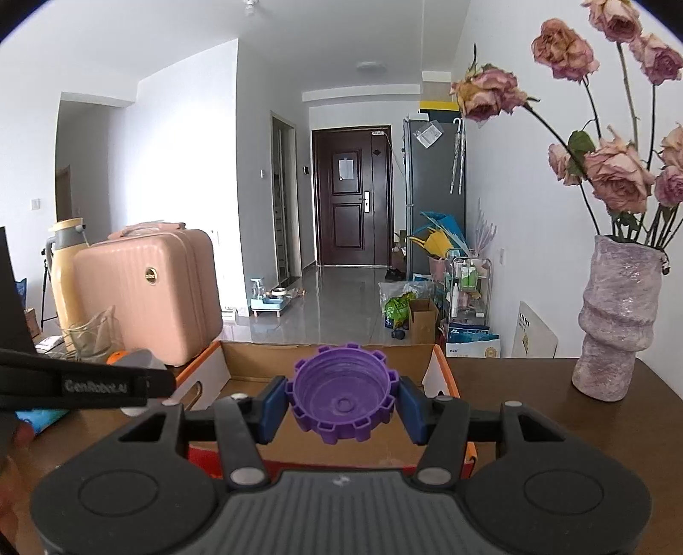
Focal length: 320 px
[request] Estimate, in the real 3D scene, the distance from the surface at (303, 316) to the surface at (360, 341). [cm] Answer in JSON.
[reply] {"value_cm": 74.2}
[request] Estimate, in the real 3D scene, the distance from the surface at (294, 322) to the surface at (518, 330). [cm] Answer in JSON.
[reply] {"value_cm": 197.8}
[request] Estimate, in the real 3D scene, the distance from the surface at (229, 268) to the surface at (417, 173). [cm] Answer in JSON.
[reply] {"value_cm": 194.6}
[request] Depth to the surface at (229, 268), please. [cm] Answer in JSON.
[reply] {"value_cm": 282.1}
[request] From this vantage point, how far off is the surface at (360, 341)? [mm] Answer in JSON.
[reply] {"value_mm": 2446}
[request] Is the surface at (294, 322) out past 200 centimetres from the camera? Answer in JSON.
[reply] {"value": true}
